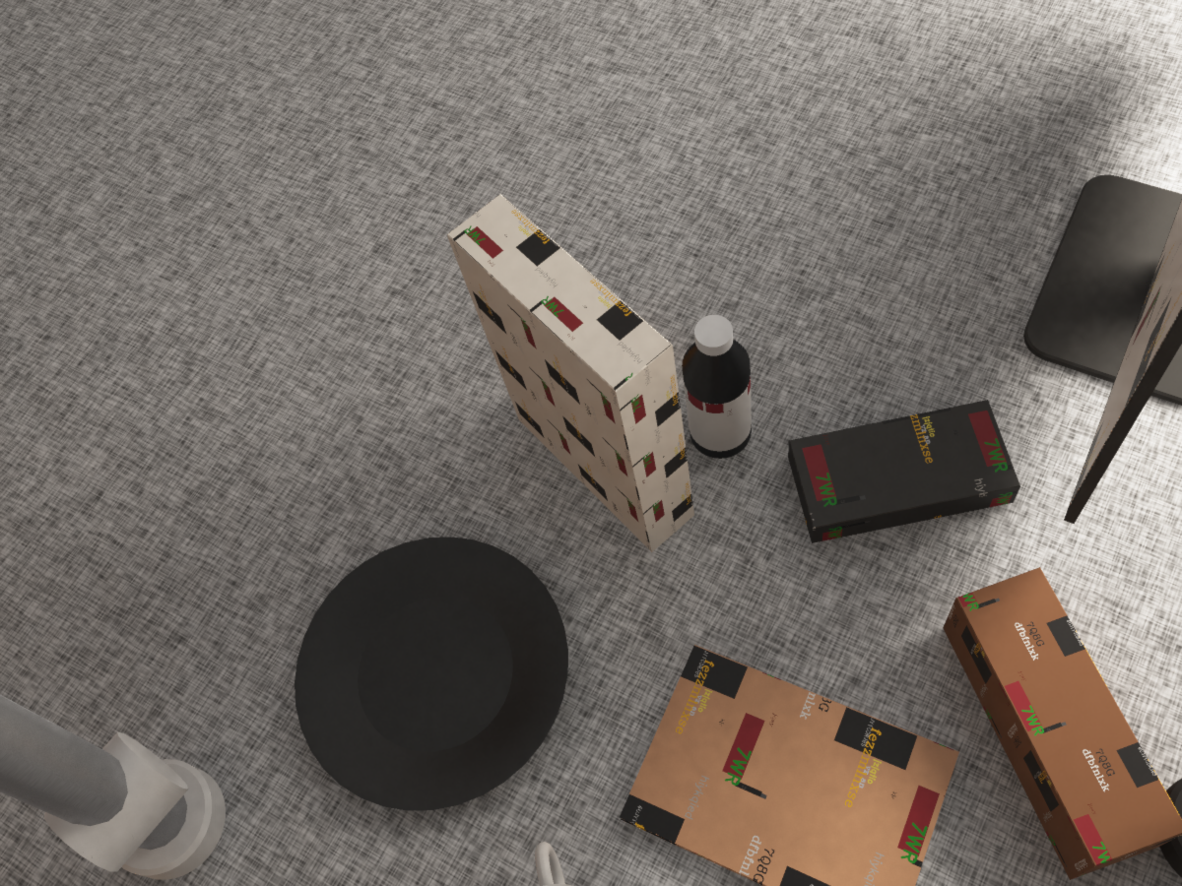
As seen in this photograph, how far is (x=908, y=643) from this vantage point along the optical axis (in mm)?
958

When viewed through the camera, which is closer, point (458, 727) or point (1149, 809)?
point (1149, 809)

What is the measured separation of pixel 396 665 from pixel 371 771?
0.300ft

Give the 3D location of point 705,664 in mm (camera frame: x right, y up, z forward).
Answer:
(94, -181, 961)

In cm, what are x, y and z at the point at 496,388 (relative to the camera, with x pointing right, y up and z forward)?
(-9.0, 5.2, 112.1)

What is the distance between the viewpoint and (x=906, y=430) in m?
1.007

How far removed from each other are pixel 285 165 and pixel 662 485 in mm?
626

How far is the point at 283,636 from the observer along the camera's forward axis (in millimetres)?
1033

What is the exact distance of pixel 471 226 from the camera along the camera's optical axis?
84.9cm

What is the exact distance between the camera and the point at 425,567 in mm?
1031

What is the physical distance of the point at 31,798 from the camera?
79.2 centimetres

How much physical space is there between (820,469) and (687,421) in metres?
0.139

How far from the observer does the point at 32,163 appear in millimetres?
1338

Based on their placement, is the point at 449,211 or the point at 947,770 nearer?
the point at 947,770

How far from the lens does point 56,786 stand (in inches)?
31.34

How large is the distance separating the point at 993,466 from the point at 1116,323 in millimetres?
200

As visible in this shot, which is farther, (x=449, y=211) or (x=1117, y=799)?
(x=449, y=211)

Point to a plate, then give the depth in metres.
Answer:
[431, 673], 0.995 metres
